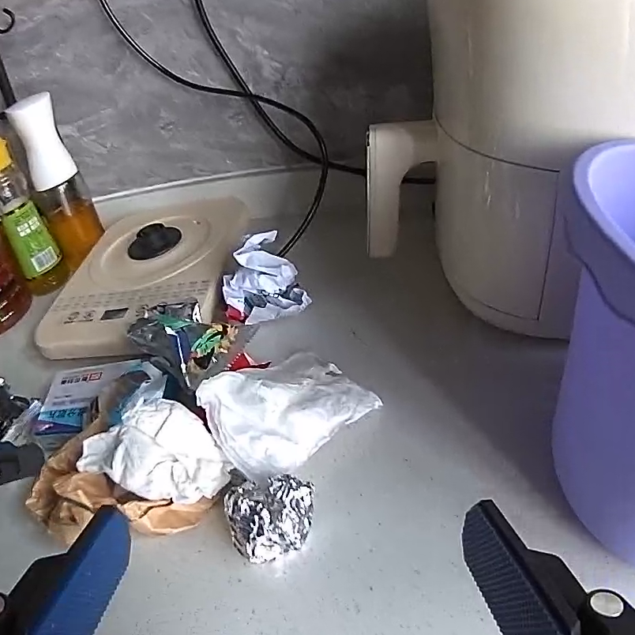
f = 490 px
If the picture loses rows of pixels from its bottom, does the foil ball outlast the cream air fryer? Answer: no
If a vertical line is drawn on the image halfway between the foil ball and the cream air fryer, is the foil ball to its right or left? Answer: left
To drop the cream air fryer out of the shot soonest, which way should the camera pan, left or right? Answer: left
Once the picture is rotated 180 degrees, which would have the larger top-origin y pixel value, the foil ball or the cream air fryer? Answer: the cream air fryer
